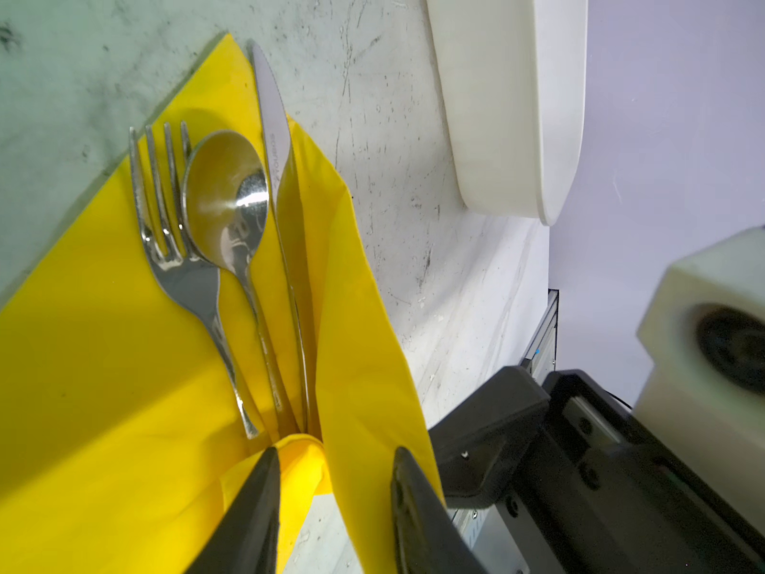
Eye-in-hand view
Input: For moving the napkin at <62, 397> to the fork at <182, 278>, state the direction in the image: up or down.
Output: up
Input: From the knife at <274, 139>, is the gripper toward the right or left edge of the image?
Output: right
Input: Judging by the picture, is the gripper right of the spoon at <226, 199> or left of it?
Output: right
